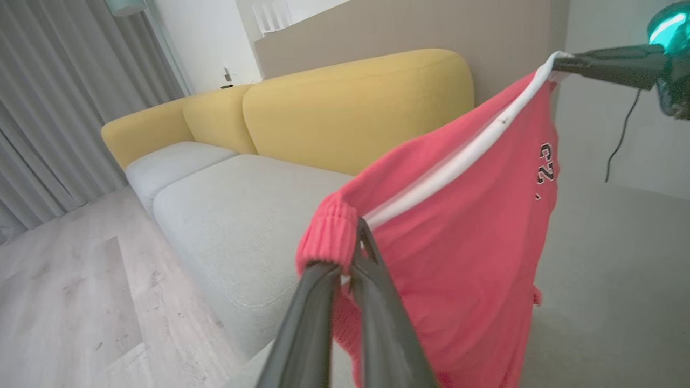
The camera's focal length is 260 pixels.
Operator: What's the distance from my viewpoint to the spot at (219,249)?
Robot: 0.696 m
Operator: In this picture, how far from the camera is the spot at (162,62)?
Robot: 2.798 m
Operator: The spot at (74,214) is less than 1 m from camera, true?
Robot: nope
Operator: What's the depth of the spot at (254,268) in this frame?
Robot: 0.597 m
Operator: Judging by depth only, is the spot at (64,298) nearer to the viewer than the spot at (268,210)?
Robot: nope
